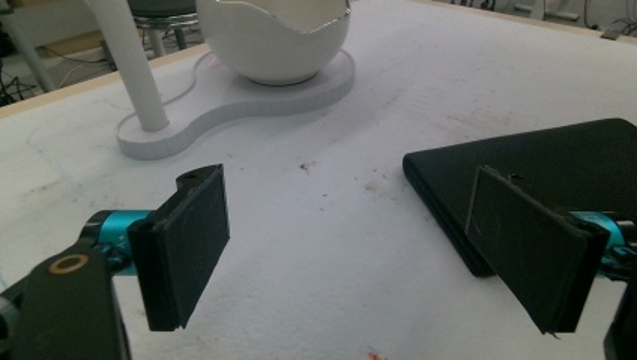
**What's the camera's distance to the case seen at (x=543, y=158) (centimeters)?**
approximately 22.3 centimeters

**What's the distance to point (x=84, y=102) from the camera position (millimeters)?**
approximately 311 millimeters

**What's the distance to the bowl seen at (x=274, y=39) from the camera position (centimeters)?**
approximately 25.4 centimeters

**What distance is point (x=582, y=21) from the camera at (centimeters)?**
approximately 237.5 centimeters

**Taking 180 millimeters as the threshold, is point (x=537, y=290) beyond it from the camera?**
no

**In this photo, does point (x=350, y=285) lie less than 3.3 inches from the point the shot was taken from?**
no

